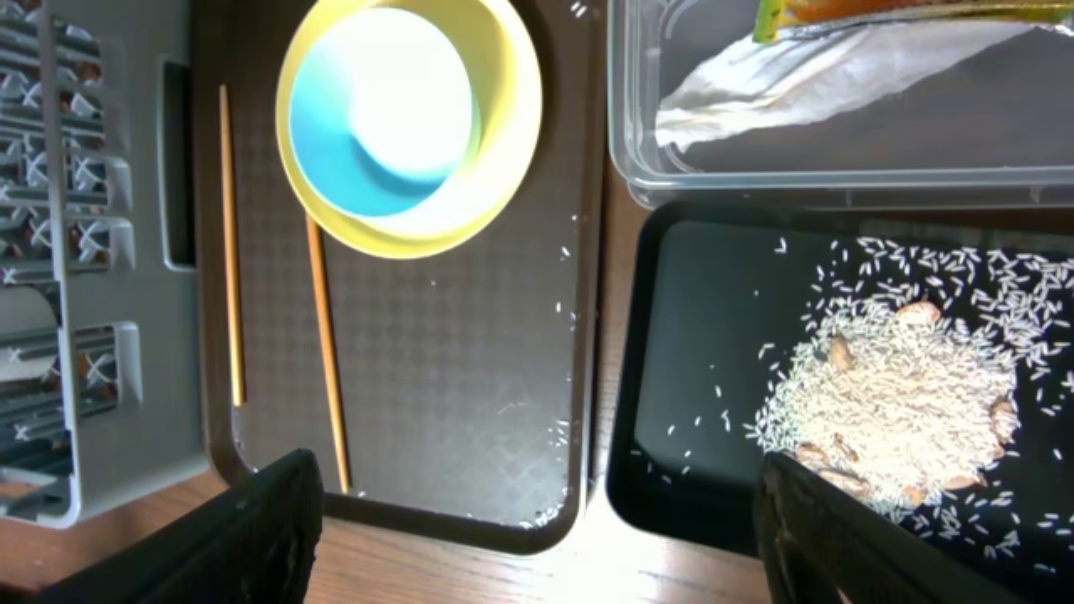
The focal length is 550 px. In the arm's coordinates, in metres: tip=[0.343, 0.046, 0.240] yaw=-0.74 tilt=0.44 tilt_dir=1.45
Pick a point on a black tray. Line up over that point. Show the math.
Black tray: pixel (702, 321)
Going straight down, the gripper lands at: (640, 327)
Error right in the image: about 0.036 m
Error up in the image: about 0.005 m
Image right, in the arm's axes = (cos(yaw), sin(yaw)) = (cos(-0.74), sin(-0.74)) = (0.738, -0.674)
Image up, in the arm's axes = (-sin(yaw), cos(yaw)) = (0.674, 0.738)
Move = error right * image right + error up * image up = 0.036 * (0.738, -0.674) + 0.005 * (0.674, 0.738) = (0.030, -0.021) m
New position = tip + move = (0.343, 0.046) + (0.030, -0.021) = (0.373, 0.025) m
Distance to move = sqrt(0.030^2 + (-0.021)^2) = 0.037 m
Lined up before the move (within 0.02 m)? 0.037 >= 0.02, so no
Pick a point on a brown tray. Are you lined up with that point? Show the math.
Brown tray: pixel (464, 353)
Going straight down, the gripper lands at: (640, 327)
Error right in the image: about -0.117 m
Error up in the image: about -0.022 m
Image right, in the arm's axes = (cos(yaw), sin(yaw)) = (cos(-0.74), sin(-0.74)) = (0.738, -0.674)
Image up, in the arm's axes = (-sin(yaw), cos(yaw)) = (0.674, 0.738)
Move = error right * image right + error up * image up = -0.117 * (0.738, -0.674) + (-0.022) * (0.674, 0.738) = (-0.101, 0.063) m
New position = tip + move = (0.343, 0.046) + (-0.101, 0.063) = (0.242, 0.109) m
Distance to move = sqrt((-0.101)^2 + 0.063^2) = 0.119 m
Lined up (within 0.02 m)? 0.119 >= 0.02, so no
